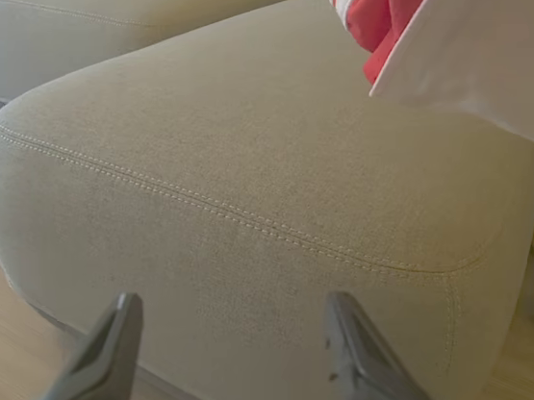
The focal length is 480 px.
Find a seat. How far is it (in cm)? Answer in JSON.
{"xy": [231, 160], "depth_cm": 40.1}
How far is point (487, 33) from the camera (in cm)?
17.9
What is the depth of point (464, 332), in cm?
34.2
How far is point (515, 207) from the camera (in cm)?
40.5
